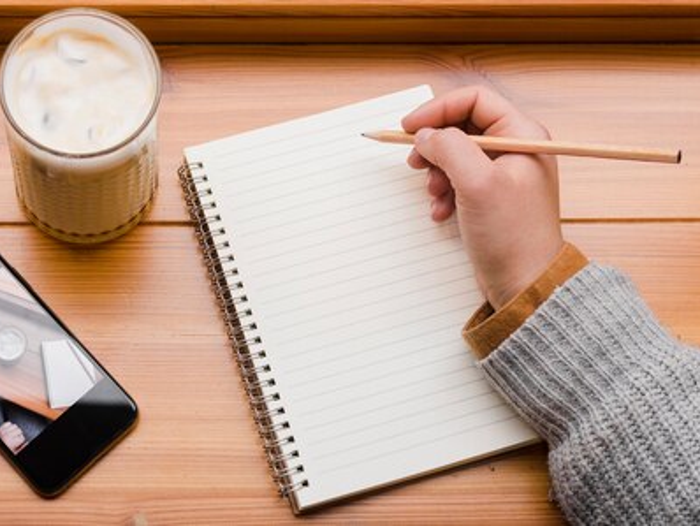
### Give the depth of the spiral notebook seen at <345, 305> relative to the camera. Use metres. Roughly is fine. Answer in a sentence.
In this image, the depth of the spiral notebook seen at <345, 305> is roughly 0.89 m.

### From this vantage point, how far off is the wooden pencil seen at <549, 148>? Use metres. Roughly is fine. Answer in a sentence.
The range from the camera to the wooden pencil seen at <549, 148> is 0.87 m.

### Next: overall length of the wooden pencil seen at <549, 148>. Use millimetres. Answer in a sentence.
The longest side of the wooden pencil seen at <549, 148> is approximately 170 mm.

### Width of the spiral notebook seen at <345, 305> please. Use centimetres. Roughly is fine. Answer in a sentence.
In reality, the spiral notebook seen at <345, 305> is 14 cm wide.

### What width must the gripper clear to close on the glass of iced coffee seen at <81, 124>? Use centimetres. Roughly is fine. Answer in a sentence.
A grasp on the glass of iced coffee seen at <81, 124> requires a jaw opening of about 8 cm.

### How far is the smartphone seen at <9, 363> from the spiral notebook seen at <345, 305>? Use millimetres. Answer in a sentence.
The spiral notebook seen at <345, 305> lies at a distance from the smartphone seen at <9, 363> of about 186 mm.

